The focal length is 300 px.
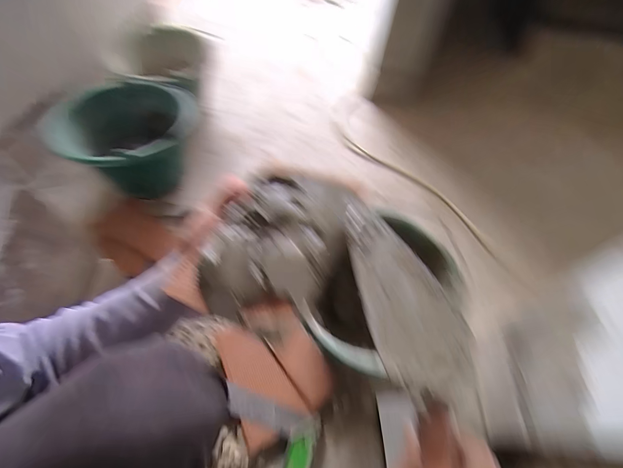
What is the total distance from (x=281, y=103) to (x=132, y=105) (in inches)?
16.51

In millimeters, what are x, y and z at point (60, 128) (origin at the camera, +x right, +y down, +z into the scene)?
(-488, -205, 575)

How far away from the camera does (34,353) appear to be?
0.961 feet

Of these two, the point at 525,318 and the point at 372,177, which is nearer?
the point at 525,318

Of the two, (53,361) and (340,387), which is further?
(340,387)

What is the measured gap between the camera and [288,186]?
1.027ft

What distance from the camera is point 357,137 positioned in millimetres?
900

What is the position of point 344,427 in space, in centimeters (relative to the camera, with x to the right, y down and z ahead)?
(5.6, 33.0, 50.5)

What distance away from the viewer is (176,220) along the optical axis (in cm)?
66.4

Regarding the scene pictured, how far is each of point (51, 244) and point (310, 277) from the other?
1.213 feet

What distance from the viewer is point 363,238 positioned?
0.28 m

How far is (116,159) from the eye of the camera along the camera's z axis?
1.790 ft

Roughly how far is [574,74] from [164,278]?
1.75 m

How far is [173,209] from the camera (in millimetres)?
673

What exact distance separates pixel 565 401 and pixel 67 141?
2.901 ft

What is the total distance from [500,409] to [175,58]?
113.2 centimetres

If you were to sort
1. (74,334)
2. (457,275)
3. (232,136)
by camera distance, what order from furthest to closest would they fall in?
1. (232,136)
2. (457,275)
3. (74,334)

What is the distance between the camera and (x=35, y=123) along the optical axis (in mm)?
570

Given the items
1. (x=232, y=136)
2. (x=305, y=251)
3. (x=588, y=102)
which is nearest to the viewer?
(x=305, y=251)

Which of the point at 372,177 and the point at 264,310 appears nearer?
the point at 264,310

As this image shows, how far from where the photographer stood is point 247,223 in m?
0.29

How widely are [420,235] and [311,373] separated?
1.001 feet

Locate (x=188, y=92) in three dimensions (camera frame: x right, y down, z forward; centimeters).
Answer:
(-26.7, -30.6, 64.1)
